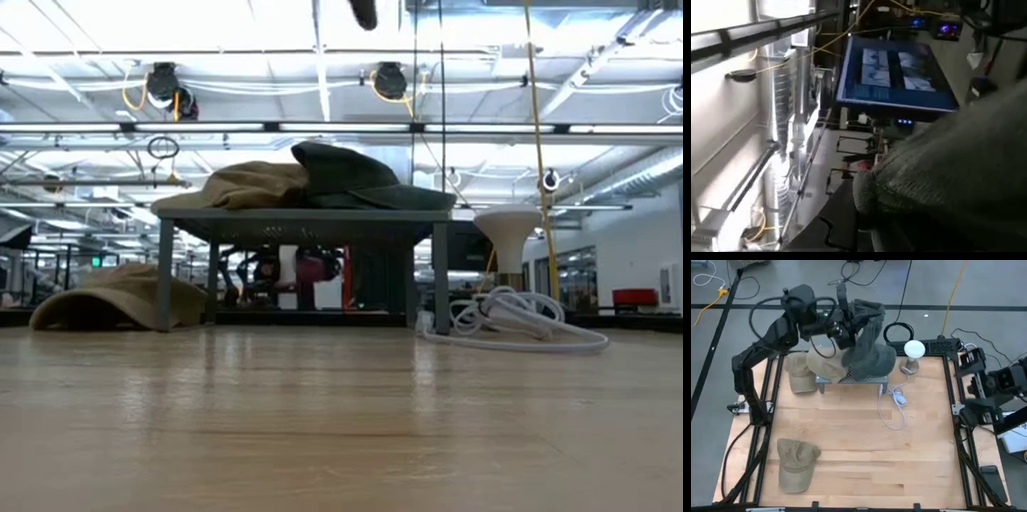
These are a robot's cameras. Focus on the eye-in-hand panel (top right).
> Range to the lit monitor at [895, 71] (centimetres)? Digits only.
112
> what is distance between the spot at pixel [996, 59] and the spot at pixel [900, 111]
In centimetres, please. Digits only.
39
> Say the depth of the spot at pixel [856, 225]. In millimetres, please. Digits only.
70
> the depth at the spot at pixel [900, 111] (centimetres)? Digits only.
91
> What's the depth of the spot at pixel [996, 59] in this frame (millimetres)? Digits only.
1005
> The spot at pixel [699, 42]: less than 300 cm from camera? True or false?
True
